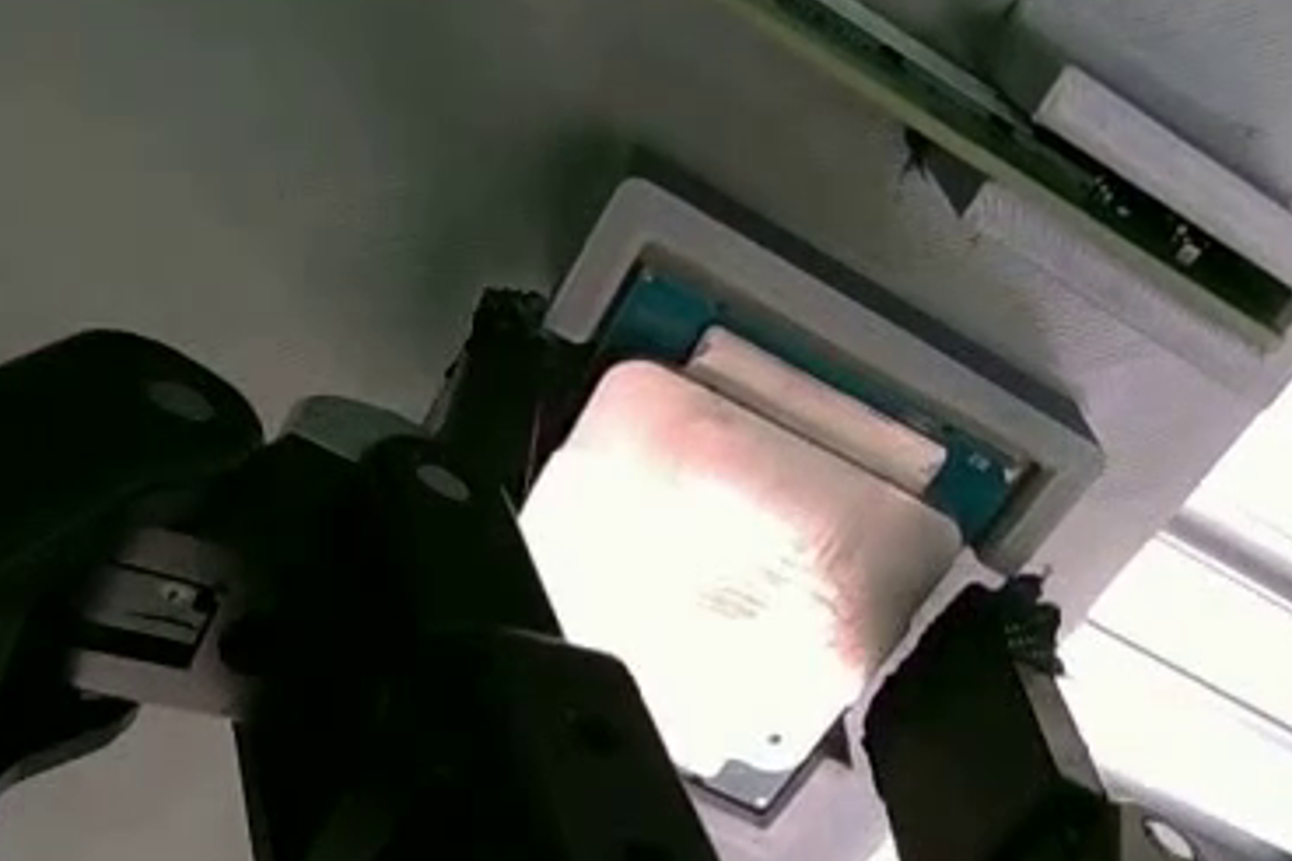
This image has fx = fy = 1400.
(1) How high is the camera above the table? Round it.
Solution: 6 inches
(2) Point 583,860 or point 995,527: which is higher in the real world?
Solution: point 583,860
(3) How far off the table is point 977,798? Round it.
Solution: 2 inches
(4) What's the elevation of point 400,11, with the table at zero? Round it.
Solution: 0 inches
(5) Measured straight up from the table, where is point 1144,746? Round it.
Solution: 0 inches
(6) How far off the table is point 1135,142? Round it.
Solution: 1 inch
